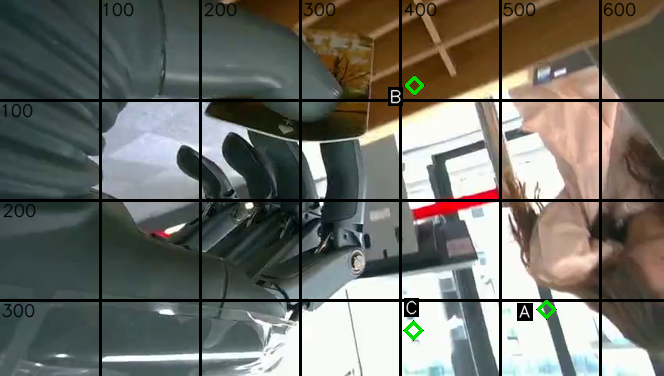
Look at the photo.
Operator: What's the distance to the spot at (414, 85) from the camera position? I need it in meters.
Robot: About 0.22 metres.
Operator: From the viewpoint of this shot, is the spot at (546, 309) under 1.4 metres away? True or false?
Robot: False.
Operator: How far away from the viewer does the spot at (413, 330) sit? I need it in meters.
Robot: About 3.59 metres.
